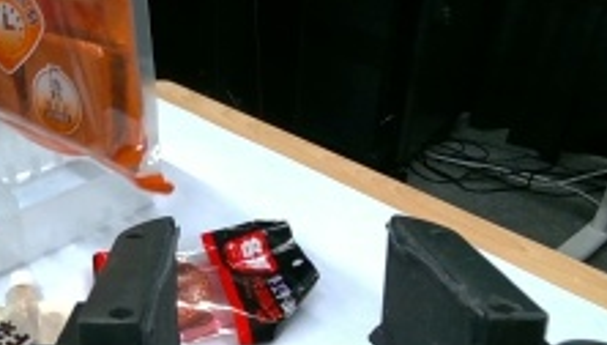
Operator: Distance of the spot at pixel (351, 214) from the lens?
Robot: 0.532 m
Operator: Distance of the spot at pixel (455, 209) from the lens?
Robot: 0.573 m
Operator: Distance of the spot at pixel (425, 212) from the lens?
Robot: 0.557 m
Operator: Distance of the spot at pixel (149, 132) from the lens?
Robot: 0.292 m
Operator: Distance of the spot at pixel (529, 253) from the lens?
Robot: 0.516 m
Operator: Distance of the spot at pixel (105, 324) from the lens?
Robot: 0.068 m
